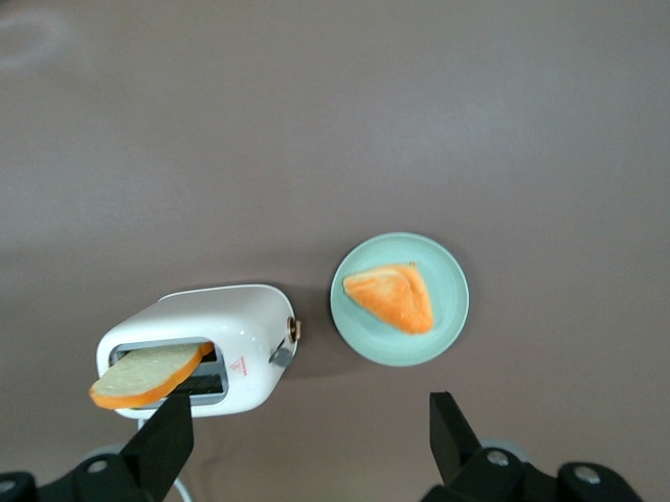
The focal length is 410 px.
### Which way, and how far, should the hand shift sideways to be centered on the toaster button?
2.4 inches to the left.

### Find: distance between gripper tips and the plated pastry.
16.3 inches.

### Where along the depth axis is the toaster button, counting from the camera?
19.1 inches.

